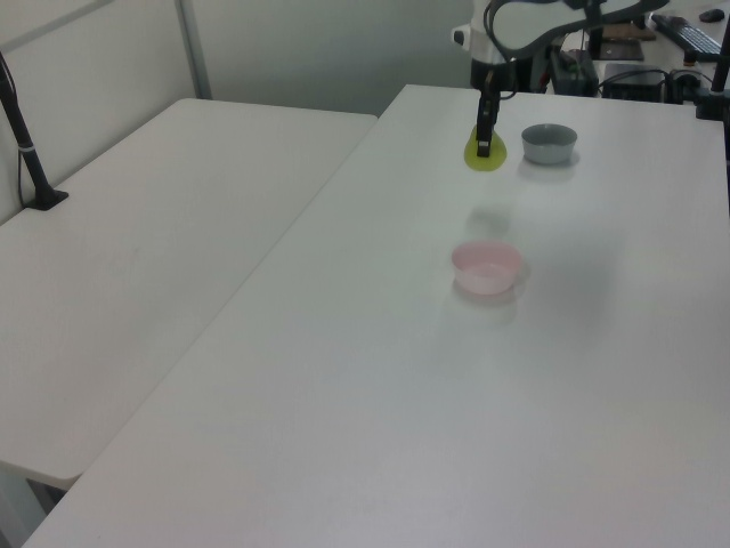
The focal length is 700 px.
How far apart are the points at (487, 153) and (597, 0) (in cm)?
38.0
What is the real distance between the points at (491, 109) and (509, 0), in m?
0.238
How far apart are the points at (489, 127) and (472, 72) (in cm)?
9.8
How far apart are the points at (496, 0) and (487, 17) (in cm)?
9.5
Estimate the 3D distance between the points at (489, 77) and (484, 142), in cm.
12.1
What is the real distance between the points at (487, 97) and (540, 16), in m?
0.233
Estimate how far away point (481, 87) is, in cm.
118.9
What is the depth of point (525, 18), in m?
0.980
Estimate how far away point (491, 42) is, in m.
1.128
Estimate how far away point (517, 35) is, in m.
0.997
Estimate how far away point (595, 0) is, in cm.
92.6
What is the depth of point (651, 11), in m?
0.913
